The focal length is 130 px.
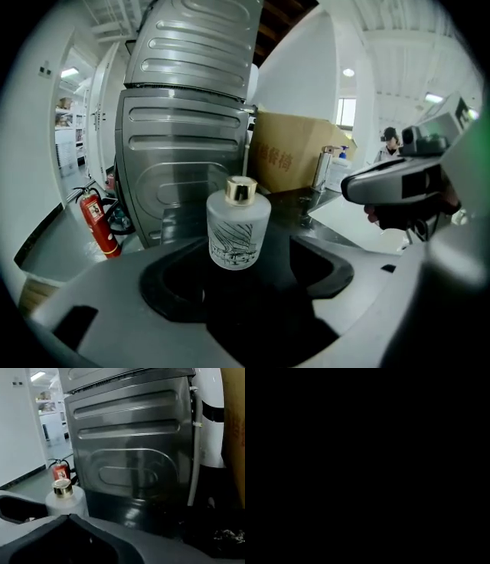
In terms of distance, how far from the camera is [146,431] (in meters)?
0.481

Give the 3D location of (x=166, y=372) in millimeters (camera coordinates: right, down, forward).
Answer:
(160, -280, 383)

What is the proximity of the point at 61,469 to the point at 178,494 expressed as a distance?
75.1cm

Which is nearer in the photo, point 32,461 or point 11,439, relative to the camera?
point 11,439

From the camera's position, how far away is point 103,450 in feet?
1.828

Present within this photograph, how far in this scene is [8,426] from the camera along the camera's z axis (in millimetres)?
1251

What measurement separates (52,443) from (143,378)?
403.2 centimetres

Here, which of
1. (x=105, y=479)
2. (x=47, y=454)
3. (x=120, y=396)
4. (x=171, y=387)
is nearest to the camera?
(x=171, y=387)

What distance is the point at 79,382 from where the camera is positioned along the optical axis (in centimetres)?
45.7

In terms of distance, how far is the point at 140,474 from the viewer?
0.555 m

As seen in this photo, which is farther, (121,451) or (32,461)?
(32,461)

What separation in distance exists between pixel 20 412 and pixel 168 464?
1.969m

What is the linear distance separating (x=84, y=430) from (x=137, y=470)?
27.4 centimetres

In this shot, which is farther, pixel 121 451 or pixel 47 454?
pixel 47 454

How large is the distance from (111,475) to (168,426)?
0.299 metres

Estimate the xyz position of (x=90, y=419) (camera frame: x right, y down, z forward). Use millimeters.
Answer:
(-121, -191, 515)

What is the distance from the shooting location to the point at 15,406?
4.290ft

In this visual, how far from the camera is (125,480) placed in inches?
22.97

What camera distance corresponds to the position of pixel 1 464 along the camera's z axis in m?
1.222

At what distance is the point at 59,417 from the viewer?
159.61 inches

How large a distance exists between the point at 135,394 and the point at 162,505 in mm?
438

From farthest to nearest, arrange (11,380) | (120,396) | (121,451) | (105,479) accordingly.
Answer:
1. (11,380)
2. (105,479)
3. (121,451)
4. (120,396)

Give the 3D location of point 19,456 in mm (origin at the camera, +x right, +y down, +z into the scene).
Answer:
(-1433, -110, 1471)
